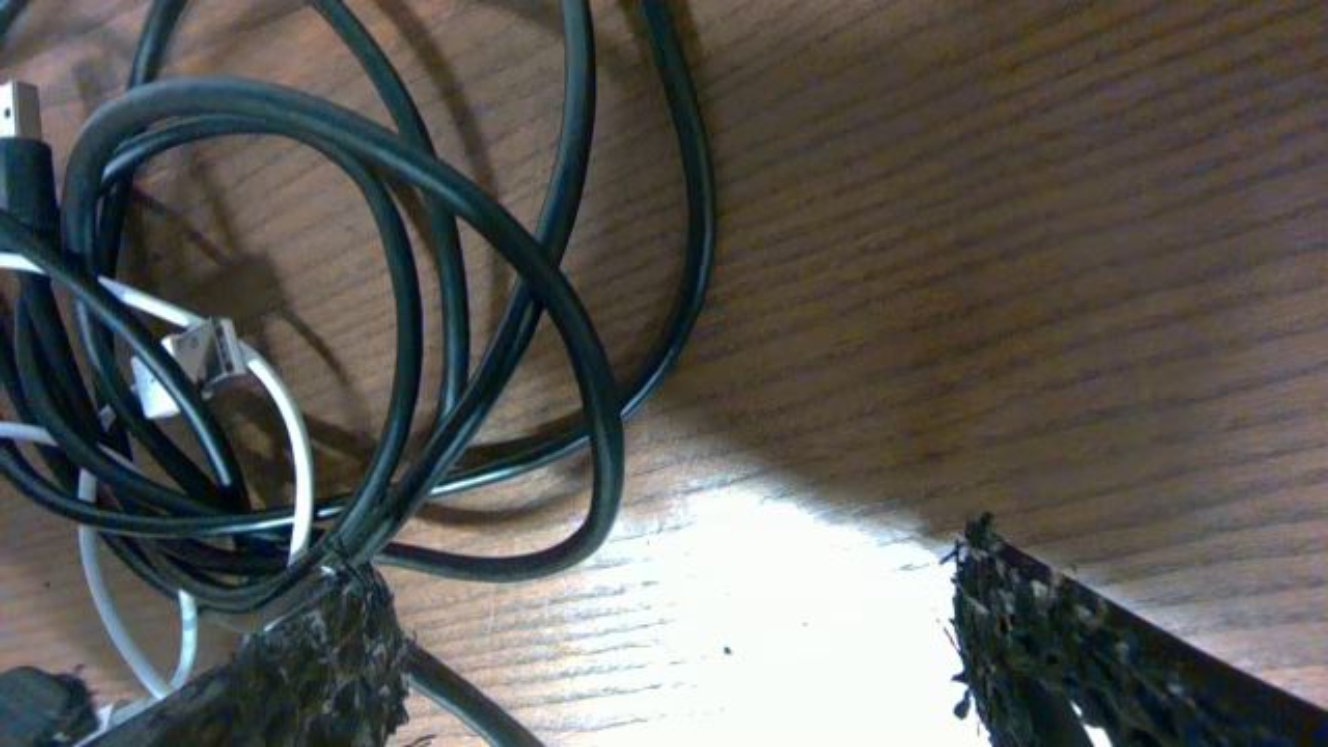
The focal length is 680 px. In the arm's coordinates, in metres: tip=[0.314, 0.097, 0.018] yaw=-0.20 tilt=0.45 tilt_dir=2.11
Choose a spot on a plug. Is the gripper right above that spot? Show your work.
Plug: pixel (30, 208)
Where the gripper would land: (707, 546)
Error right in the image ≈ -0.132 m
Error up in the image ≈ 0.062 m
Image right, in the arm's axes = (cos(yaw), sin(yaw)) = (cos(-0.20), sin(-0.20)) = (0.980, -0.199)
Image up, in the arm's axes = (-sin(yaw), cos(yaw)) = (0.199, 0.980)
Move = error right · image right + error up · image up = -0.132 · (0.980, -0.199) + 0.062 · (0.199, 0.980) = (-0.117, 0.087) m
Target = tip + move = (0.314, 0.097) + (-0.117, 0.087) = (0.197, 0.184) m
Length of the move = √((-0.117)² + 0.087²) = 0.146 m
Lined up (within 0.02 m)? 0.146 ≥ 0.02, so no
